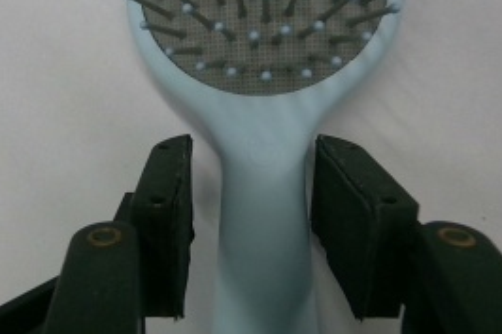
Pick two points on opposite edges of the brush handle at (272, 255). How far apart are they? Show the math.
True size: about 1.8 cm
Endpoints: (219, 255), (310, 255)
Apparent size = 310 - 219 = 91 px
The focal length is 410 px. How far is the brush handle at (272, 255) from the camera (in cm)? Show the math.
Depth = focal length * true size / apparent size = 410 * 1.8 / 91 = 8.1 cm
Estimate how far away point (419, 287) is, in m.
0.06
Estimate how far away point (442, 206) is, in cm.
10.8
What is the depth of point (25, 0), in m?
0.13
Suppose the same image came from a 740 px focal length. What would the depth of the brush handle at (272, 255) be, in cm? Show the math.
Depth = focal length * true size / apparent size = 740 * 1.8 / 91 = 14.6 cm
